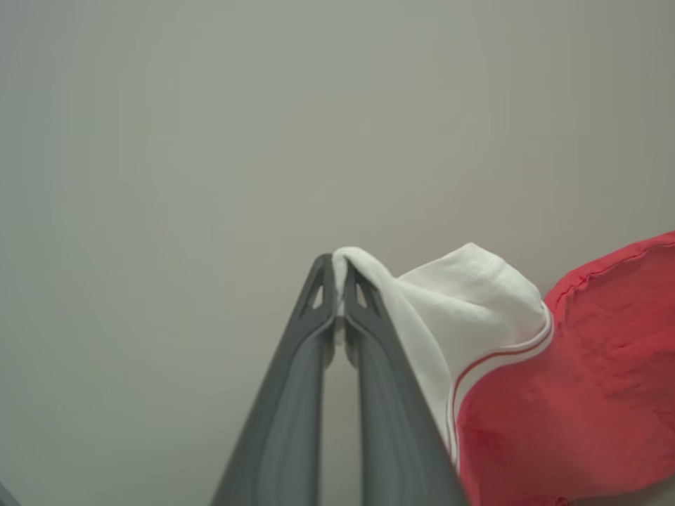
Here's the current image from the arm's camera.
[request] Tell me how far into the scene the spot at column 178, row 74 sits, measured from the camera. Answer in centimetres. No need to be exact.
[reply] Approximately 31 centimetres.
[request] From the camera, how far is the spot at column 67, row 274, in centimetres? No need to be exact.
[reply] Maybe 33 centimetres.
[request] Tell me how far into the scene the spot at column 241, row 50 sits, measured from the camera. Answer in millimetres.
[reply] Estimated at 317 millimetres.
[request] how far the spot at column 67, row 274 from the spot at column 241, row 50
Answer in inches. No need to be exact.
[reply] Somewhere around 11 inches.
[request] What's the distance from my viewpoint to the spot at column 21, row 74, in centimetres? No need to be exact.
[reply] 28 centimetres.
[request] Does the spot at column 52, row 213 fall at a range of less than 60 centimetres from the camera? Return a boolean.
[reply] True
